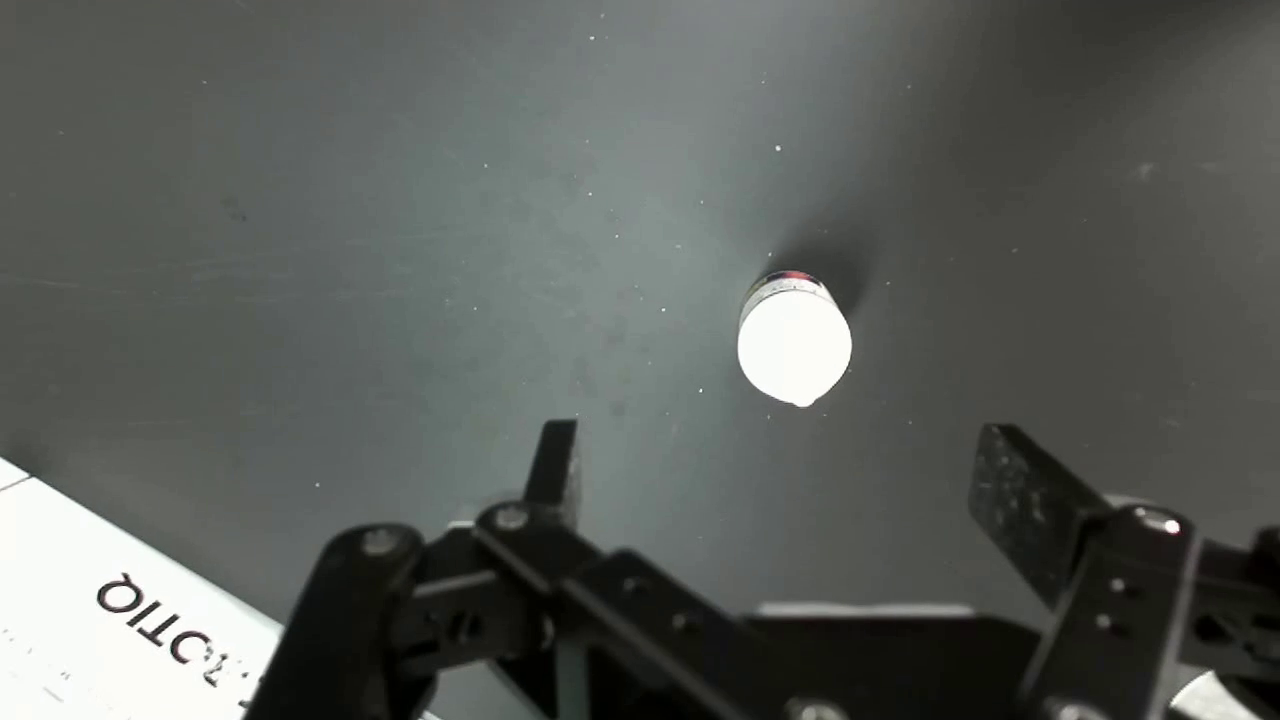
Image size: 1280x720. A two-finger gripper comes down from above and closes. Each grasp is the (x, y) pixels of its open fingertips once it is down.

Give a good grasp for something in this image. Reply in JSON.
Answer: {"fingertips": [[720, 354], [867, 321]]}

